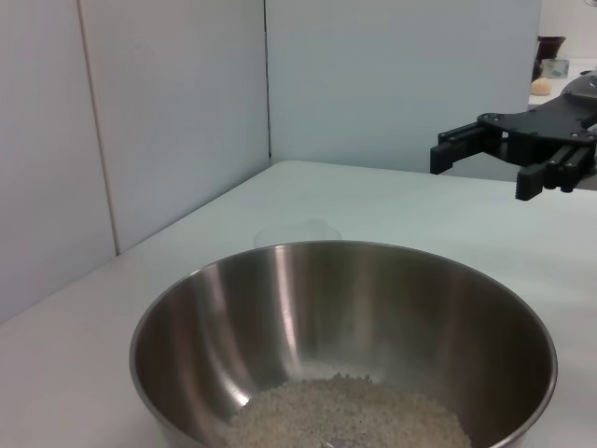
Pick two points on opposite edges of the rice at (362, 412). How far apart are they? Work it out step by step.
True size ≈ 13.3 cm
Opposite edges: (238, 412), (452, 412)
Apparent size = 452 - 238 = 214 px
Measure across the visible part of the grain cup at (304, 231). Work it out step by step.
True size ≈ 9.3 cm
Opposite edges: (255, 236), (334, 228)
Apparent size = √((334 - 255)² + (236 - 228)²) = 79 px
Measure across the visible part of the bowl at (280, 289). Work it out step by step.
True size ≈ 21.0 cm
Opposite edges: (131, 344), (553, 344)
Apparent size = 553 - 131 = 422 px
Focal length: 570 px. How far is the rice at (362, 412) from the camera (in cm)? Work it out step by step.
Depth = focal length × true size / apparent size = 570 × 13.3 / 214 = 35.4 cm
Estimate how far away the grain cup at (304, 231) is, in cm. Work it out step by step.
Depth = focal length × true size / apparent size = 570 × 9.3 / 79 = 67.1 cm
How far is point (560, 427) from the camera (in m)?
0.355
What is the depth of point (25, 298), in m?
0.499
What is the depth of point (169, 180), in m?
0.666
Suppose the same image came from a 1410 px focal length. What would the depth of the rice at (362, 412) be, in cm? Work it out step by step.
Depth = focal length × true size / apparent size = 1410 × 13.3 / 214 = 87.6 cm
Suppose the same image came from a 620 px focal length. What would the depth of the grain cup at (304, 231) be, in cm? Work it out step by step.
Depth = focal length × true size / apparent size = 620 × 9.3 / 79 = 73.0 cm
